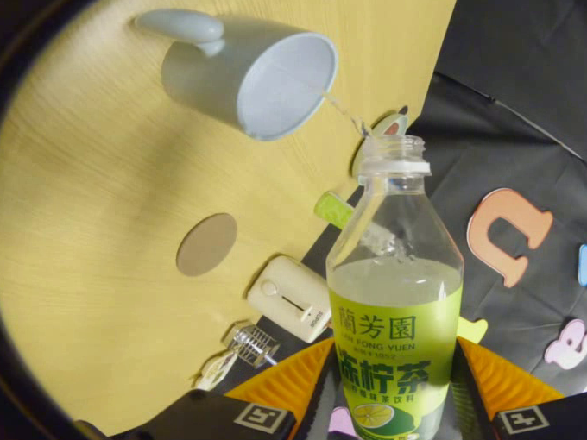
[request] Judge whether pixel (410, 418) lies more than 7 centimeters away from the camera. Yes or no?
[reply] Yes.
[request] how far away is pixel (347, 78) from the camera in this shot
(Unit: cm) Reply in plain English.
[reply] The depth of pixel (347, 78) is 41.8 centimeters.
[request] Please tell me the depth of pixel (565, 161) as seen from the camera. (Unit: cm) Reply in plain English.
[reply] From where the picture was taken, pixel (565, 161) is about 60.9 centimeters away.
[request] Tell me the distance between the camera and pixel (539, 349). (Unit: cm) Reply in plain English.
[reply] In this image, the depth of pixel (539, 349) is roughly 58.9 centimeters.
